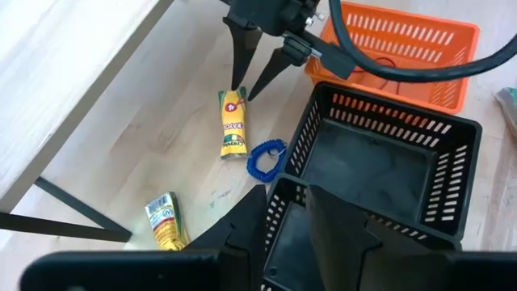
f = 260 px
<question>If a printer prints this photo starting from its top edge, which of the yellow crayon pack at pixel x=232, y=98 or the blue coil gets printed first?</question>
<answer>the yellow crayon pack</answer>
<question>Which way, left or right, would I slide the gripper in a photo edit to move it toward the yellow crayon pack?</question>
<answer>left</answer>
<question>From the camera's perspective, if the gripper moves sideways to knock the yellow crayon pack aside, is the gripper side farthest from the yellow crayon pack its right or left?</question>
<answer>right</answer>
